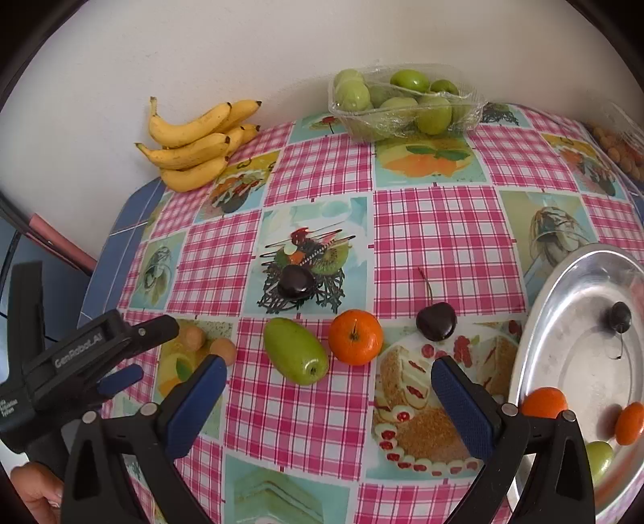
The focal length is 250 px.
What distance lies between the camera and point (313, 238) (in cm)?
22.9

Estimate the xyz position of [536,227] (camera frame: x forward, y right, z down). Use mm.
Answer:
(160, 190, -51)

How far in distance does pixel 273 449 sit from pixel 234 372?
0.254 feet

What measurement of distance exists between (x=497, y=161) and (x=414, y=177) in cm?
10.3

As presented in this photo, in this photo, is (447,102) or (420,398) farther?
(447,102)

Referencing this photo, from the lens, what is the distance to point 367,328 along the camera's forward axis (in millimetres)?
154

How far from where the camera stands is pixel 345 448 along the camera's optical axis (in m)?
0.15

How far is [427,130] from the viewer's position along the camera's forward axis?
0.23 metres

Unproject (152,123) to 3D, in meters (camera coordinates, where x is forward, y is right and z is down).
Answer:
(0.277, -0.298, -0.275)

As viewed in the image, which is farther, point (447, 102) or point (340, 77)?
point (340, 77)

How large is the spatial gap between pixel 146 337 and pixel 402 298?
18.5cm

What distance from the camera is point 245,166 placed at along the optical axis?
12.93 inches

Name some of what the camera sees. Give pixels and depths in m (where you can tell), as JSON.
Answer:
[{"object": "metal tray", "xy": [572, 290]}, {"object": "green fruit", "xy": [600, 460]}, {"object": "stemmed cherry", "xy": [436, 321], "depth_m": 0.148}]

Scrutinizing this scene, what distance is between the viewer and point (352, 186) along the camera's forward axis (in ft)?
0.78

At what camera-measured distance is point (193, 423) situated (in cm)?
7.1

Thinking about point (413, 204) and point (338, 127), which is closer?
point (413, 204)

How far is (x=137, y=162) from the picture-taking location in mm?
434

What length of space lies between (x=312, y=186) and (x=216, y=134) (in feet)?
0.60
